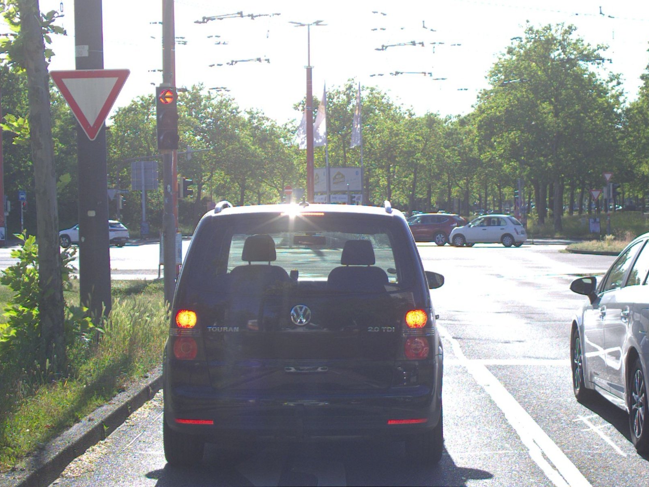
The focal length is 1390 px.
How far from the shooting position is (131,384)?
447 inches

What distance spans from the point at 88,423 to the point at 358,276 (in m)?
2.24

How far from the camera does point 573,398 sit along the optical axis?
39.5 ft

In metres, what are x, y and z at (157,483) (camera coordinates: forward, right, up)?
(8.14, -0.97, -1.39)

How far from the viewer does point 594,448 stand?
9294mm

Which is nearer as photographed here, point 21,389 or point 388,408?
point 388,408

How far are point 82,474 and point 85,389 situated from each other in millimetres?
3111

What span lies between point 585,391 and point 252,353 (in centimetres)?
460

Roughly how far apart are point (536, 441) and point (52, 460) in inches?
132

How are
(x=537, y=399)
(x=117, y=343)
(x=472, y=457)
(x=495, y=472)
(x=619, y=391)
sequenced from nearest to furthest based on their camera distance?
1. (x=495, y=472)
2. (x=472, y=457)
3. (x=619, y=391)
4. (x=537, y=399)
5. (x=117, y=343)

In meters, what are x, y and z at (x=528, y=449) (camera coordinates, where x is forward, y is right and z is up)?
(9.27, 1.36, -1.36)

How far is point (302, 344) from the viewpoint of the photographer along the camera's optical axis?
8063 millimetres

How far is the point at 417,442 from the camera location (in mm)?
8453

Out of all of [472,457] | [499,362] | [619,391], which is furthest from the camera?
[499,362]

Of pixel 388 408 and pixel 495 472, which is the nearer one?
pixel 388 408

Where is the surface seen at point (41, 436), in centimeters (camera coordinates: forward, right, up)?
(899, -182, -123)

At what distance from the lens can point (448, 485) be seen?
8091 millimetres

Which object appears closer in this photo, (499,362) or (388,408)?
(388,408)

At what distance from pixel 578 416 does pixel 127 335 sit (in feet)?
16.3

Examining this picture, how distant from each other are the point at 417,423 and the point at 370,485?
46cm

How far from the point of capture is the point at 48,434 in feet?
29.9

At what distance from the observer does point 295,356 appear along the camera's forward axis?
7.99 m

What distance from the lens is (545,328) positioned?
2009cm
